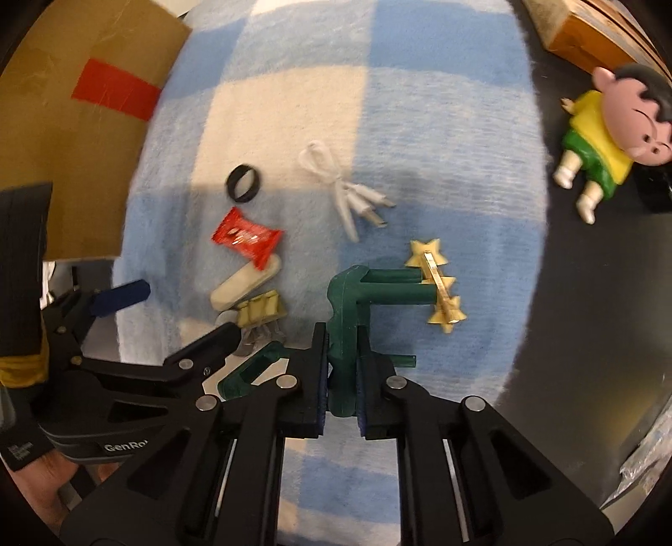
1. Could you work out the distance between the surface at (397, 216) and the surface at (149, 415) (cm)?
Straight line: 16.2 centimeters.
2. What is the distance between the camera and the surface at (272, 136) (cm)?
I'd say 16.3 centimeters.
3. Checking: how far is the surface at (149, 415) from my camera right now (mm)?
I'd estimate 68 millimeters.
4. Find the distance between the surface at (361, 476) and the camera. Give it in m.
Estimated at 0.168 meters.
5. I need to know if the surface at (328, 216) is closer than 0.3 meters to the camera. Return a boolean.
True
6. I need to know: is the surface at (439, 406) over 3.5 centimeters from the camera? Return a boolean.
True
